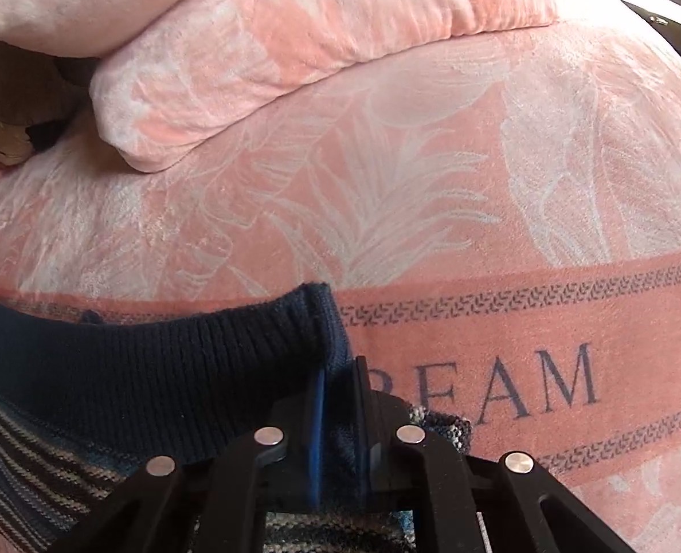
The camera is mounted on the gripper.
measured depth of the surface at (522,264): 22.6 cm
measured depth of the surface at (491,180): 25.8 cm
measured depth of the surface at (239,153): 33.4 cm
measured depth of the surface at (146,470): 6.3 cm
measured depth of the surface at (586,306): 20.4 cm
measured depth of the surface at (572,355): 19.4 cm
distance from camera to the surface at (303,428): 8.3 cm
